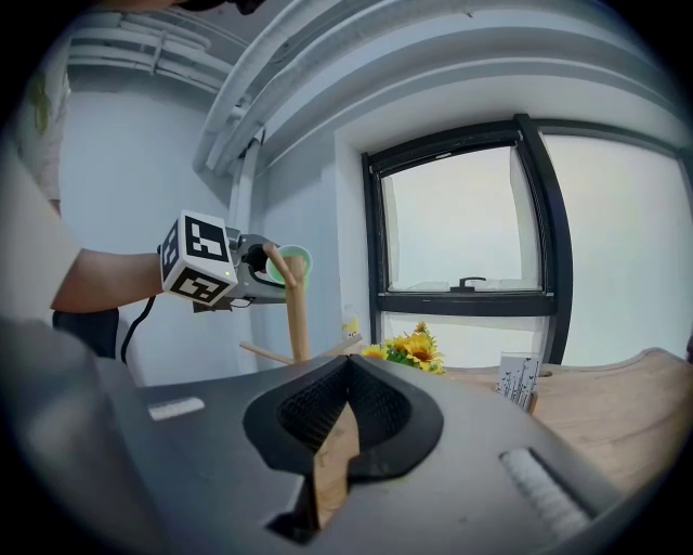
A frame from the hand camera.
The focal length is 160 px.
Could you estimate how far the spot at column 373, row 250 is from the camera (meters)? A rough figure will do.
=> about 0.87 m
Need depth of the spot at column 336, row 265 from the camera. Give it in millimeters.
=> about 678 mm
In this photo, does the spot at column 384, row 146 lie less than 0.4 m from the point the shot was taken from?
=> no
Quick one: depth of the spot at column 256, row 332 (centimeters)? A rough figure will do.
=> about 108 cm
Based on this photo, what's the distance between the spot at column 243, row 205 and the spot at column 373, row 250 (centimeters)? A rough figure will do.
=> about 86 cm
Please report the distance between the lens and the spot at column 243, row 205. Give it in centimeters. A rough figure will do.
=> about 88 cm
